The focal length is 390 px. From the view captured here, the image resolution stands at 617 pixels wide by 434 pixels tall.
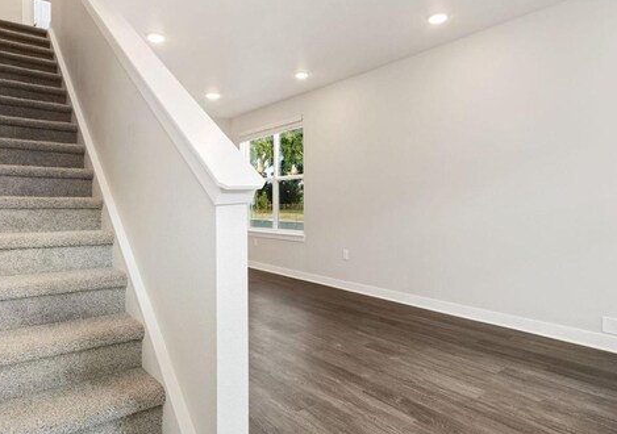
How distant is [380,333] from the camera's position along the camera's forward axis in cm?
310

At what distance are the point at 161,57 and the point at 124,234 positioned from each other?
281 centimetres

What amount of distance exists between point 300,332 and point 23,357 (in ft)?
6.92

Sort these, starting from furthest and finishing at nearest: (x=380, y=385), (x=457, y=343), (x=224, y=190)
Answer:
(x=457, y=343) → (x=380, y=385) → (x=224, y=190)

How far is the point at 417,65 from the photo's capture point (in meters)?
3.96

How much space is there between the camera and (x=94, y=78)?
233 cm

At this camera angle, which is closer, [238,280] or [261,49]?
[238,280]

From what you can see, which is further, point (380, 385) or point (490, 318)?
point (490, 318)

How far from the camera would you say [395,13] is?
3.11 meters

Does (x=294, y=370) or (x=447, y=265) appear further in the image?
(x=447, y=265)

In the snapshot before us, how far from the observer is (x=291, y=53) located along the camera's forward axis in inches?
152

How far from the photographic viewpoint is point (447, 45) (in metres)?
3.70

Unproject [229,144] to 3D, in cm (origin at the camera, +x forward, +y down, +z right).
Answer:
(120, -23, -25)

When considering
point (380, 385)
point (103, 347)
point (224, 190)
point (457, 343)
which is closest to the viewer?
point (224, 190)

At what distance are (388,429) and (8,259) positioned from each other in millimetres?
1836

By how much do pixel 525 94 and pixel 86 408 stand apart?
139 inches

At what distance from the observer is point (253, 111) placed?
20.0ft

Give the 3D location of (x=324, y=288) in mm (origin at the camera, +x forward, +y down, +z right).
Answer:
(4739, 879, 182)

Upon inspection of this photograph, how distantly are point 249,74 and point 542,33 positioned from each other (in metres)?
2.82

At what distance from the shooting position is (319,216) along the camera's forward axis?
5120mm

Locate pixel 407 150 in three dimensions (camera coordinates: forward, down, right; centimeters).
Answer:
(406, -67, 100)

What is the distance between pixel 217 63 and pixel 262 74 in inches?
22.1

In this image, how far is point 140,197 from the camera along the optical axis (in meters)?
1.65
